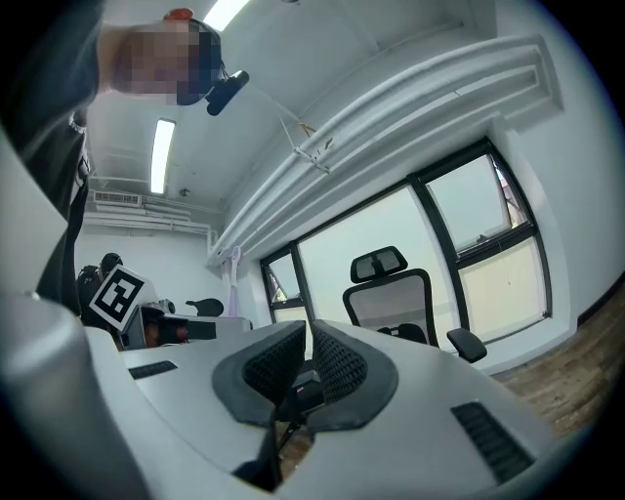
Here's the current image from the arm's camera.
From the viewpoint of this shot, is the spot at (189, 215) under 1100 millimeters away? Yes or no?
no
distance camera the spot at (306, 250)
207.0 centimeters
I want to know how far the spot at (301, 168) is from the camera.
120.2 centimeters
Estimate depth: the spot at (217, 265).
271.1 centimeters
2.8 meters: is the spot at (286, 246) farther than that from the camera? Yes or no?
no
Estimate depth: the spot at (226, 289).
259.3 centimeters
